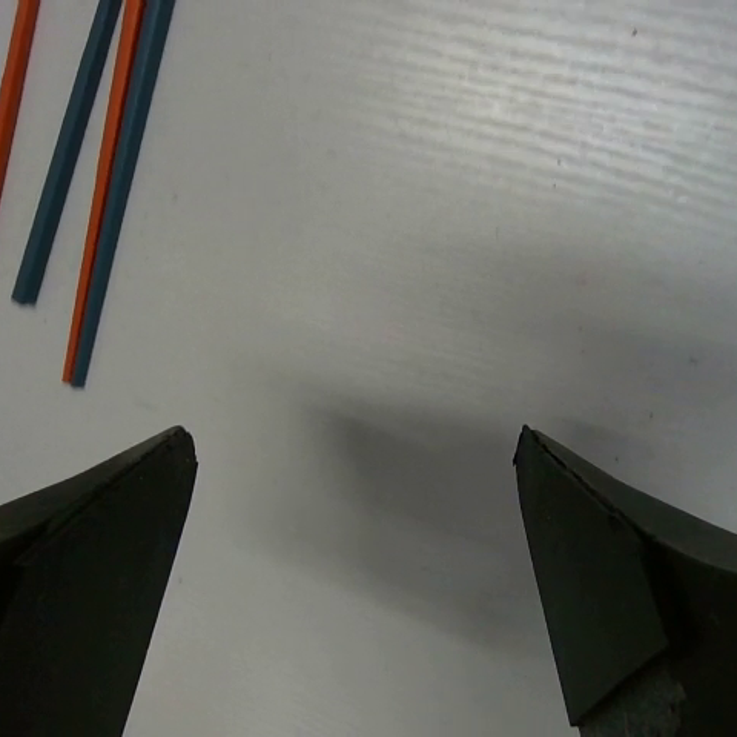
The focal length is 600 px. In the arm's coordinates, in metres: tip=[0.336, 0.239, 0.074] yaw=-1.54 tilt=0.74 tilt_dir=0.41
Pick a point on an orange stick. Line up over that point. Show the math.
Orange stick: at (13, 85)
Going straight down, the gripper lands at: (417, 391)
Offset right in the picture ≈ -0.154 m
Offset up in the picture ≈ 0.106 m
Picture right, in the arm's axes = (cos(yaw), sin(yaw)) = (cos(-1.54), sin(-1.54)) = (0.031, -1.000)
Picture up, in the arm's axes = (-sin(yaw), cos(yaw)) = (1.000, 0.031)
Move = offset right × picture right + offset up × picture up = -0.154 × (0.031, -1.000) + 0.106 × (1.000, 0.031) = (0.101, 0.157) m
New position = tip + move = (0.336, 0.239) + (0.101, 0.157) = (0.437, 0.396) m
Distance to move = √(0.101² + 0.157²) = 0.187 m
Already lined up (within 0.02 m)? 0.187 ≥ 0.02, so no
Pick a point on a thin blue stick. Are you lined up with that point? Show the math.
Thin blue stick: at (105, 22)
Going straight down, the gripper lands at: (417, 391)
Offset right in the picture ≈ -0.110 m
Offset up in the picture ≈ 0.122 m
Picture right, in the arm's axes = (cos(yaw), sin(yaw)) = (cos(-1.54), sin(-1.54)) = (0.031, -1.000)
Picture up, in the arm's axes = (-sin(yaw), cos(yaw)) = (1.000, 0.031)
Move = offset right × picture right + offset up × picture up = -0.110 × (0.031, -1.000) + 0.122 × (1.000, 0.031) = (0.119, 0.114) m
New position = tip + move = (0.336, 0.239) + (0.119, 0.114) = (0.455, 0.353) m
Distance to move = √(0.119² + 0.114²) = 0.165 m
Lined up (within 0.02 m)? 0.165 ≥ 0.02, so no
